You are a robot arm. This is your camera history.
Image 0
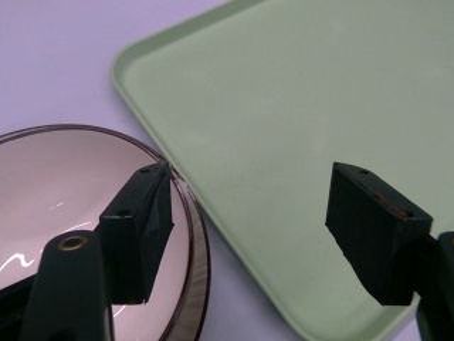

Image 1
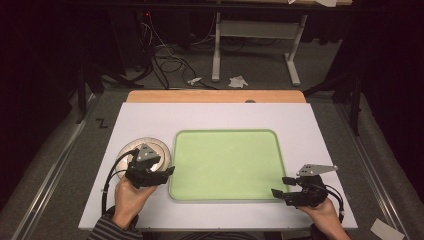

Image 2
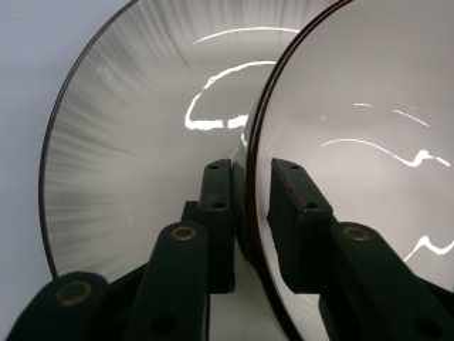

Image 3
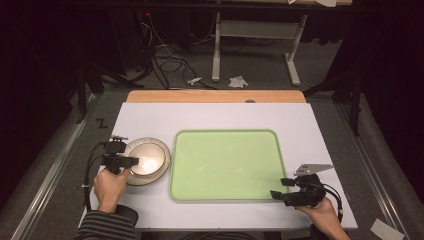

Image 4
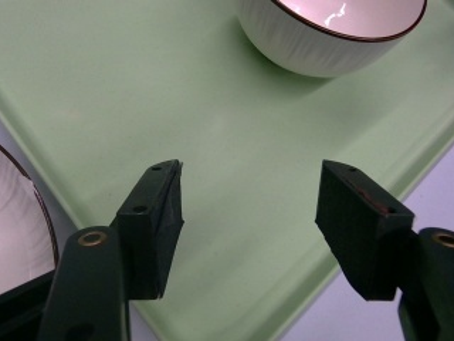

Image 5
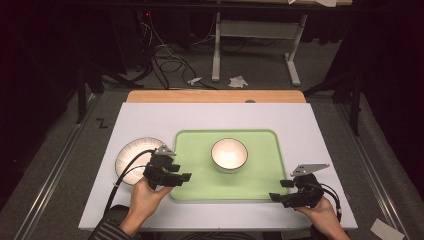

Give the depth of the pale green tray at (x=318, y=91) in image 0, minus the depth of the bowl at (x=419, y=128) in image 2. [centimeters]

10.8 centimeters

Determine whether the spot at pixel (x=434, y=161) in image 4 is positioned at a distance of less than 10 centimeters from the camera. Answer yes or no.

No

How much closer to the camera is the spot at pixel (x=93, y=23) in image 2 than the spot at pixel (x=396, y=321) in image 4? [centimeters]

3.6 centimeters

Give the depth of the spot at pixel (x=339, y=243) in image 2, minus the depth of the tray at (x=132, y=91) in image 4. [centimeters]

-12.2 centimeters

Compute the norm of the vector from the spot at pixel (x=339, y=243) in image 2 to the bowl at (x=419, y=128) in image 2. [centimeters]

10.3 centimeters

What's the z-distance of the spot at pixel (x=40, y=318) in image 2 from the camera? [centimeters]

5.0 centimeters

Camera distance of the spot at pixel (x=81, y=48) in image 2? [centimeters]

14.1 centimeters

